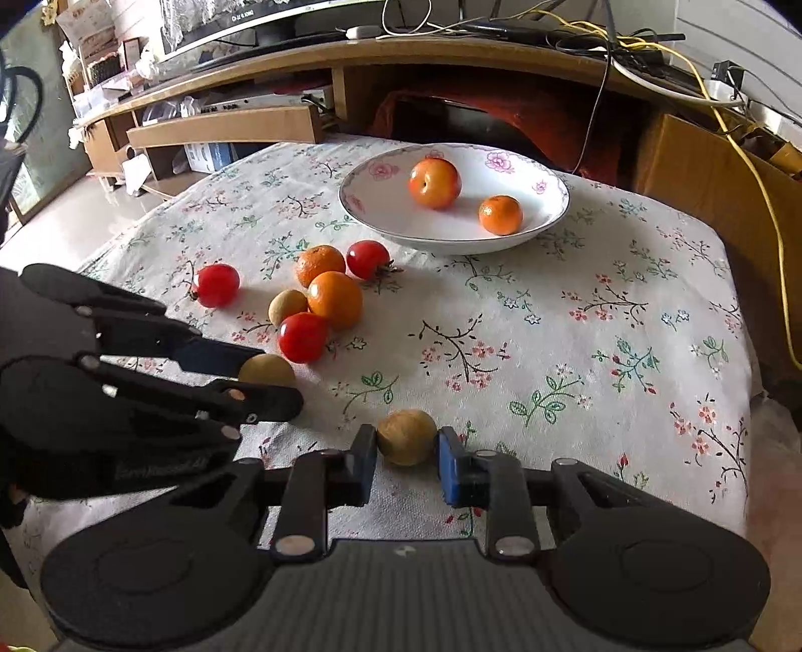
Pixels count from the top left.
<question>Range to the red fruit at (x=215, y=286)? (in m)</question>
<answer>Around 0.233 metres.</answer>
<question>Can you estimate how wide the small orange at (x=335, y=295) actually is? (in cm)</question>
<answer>Best guess: 3.5 centimetres.</answer>
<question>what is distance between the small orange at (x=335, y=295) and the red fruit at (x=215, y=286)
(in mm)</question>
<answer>approx 96 millimetres</answer>
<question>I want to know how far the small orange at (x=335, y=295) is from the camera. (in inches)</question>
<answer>The depth is 8.2 inches.</answer>
